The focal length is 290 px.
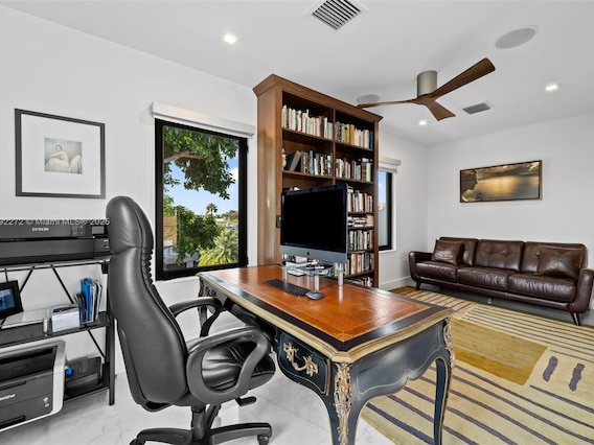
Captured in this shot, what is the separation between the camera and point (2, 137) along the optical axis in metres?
1.94

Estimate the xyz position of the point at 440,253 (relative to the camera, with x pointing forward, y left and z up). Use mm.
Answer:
(4528, -2314, -493)

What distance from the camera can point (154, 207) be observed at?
8.22ft

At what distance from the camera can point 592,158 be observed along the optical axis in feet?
11.8

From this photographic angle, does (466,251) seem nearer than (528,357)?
No

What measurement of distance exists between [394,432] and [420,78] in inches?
108

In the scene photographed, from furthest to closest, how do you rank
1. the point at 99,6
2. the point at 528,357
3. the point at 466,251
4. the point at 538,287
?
the point at 466,251 > the point at 538,287 > the point at 528,357 > the point at 99,6

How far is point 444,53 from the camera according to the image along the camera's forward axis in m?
2.34

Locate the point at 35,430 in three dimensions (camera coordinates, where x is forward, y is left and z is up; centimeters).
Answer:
(166, 143, -114)

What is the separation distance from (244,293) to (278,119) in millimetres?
1819

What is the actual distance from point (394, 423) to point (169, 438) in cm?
119

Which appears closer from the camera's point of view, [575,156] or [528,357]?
[528,357]

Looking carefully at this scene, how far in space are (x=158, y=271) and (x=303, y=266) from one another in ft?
4.32

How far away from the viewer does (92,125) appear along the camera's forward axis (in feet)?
7.29

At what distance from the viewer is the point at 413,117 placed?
3.81 m

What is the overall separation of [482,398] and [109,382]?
240 cm

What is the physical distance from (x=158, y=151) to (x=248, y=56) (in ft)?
3.68

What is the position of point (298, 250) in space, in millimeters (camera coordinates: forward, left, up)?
(1994, -16, -190)

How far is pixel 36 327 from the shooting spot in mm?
1824

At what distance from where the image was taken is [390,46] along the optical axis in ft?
7.45

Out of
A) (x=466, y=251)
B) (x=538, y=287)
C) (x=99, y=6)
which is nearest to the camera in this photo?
(x=99, y=6)

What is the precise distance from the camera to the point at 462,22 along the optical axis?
6.46 ft

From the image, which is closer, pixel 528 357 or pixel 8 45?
pixel 8 45
